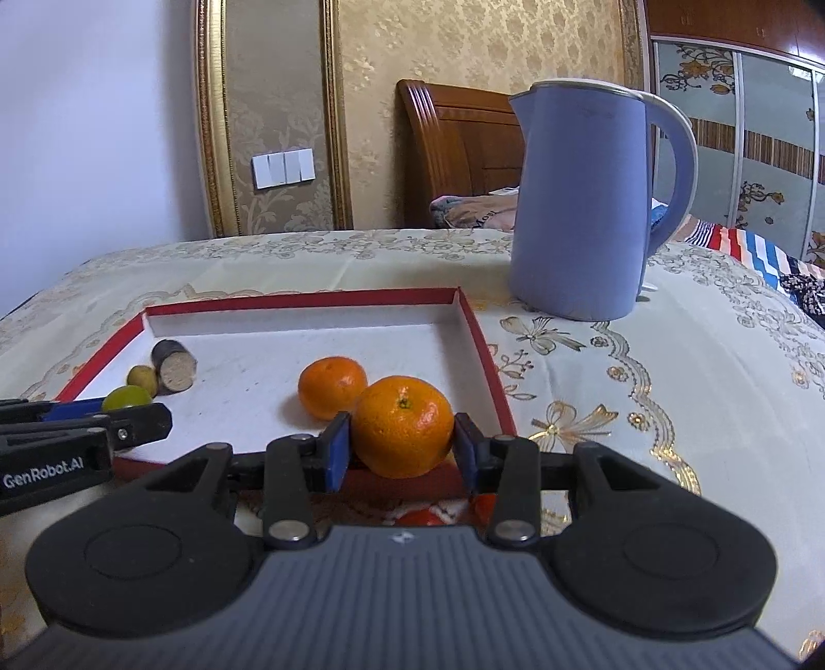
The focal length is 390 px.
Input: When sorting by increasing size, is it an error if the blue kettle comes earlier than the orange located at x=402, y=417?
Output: yes
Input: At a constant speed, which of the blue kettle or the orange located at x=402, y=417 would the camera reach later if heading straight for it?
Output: the blue kettle
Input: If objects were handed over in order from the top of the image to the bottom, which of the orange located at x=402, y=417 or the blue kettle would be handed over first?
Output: the blue kettle
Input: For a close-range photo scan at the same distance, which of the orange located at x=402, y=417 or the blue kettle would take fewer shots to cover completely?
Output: the orange
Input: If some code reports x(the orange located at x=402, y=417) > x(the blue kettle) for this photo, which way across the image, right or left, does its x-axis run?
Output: left
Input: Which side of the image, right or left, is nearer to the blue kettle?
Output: right
